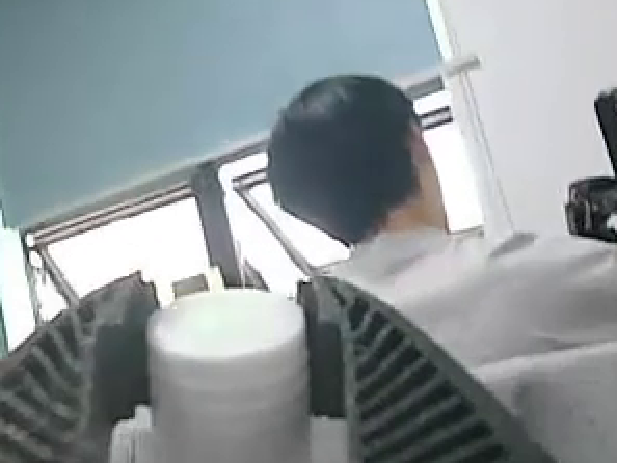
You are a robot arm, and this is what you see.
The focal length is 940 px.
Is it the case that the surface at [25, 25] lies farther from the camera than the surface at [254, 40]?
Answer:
yes
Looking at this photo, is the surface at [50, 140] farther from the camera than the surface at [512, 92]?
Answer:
yes
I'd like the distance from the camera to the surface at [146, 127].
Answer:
260 cm
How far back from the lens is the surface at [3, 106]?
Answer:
293 cm
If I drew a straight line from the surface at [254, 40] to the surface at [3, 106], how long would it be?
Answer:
101 cm
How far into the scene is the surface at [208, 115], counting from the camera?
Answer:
247 cm
